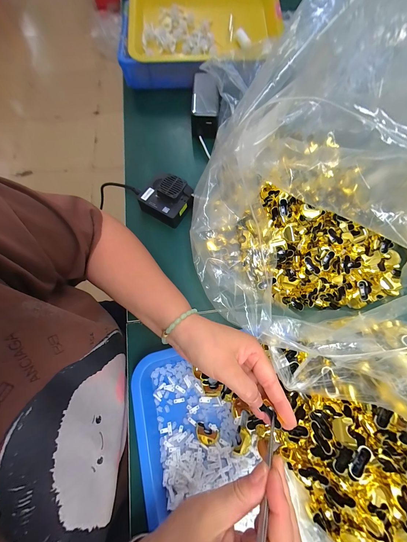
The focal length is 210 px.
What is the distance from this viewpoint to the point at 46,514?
0.165 metres

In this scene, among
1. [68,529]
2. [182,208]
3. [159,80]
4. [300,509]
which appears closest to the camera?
[68,529]

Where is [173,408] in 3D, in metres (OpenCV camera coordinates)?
(-0.041, 0.183, 0.285)

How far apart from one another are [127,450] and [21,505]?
142 mm

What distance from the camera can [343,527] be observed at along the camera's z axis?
0.221 metres

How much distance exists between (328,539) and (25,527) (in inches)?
10.82

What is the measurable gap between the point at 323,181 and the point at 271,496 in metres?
0.390

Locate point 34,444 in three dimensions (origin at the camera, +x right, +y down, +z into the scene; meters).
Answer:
(-0.136, 0.139, 0.171)

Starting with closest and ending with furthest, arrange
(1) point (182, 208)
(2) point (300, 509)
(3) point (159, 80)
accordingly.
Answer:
(2) point (300, 509), (1) point (182, 208), (3) point (159, 80)

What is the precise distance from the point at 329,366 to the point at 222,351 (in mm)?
125

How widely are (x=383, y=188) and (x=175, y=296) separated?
1.229ft

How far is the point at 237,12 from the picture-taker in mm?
501

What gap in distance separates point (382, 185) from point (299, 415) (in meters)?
0.368

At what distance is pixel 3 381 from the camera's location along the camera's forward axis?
0.164 meters

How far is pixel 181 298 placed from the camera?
264 mm

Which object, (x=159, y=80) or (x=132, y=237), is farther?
(x=159, y=80)

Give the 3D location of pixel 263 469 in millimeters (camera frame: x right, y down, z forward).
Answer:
(49, 164, 179)

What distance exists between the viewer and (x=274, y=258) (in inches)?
12.45

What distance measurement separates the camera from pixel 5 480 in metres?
0.155

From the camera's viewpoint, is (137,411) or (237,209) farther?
(237,209)

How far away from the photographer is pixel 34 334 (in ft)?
0.570

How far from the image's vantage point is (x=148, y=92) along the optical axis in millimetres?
489

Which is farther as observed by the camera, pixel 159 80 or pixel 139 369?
pixel 159 80
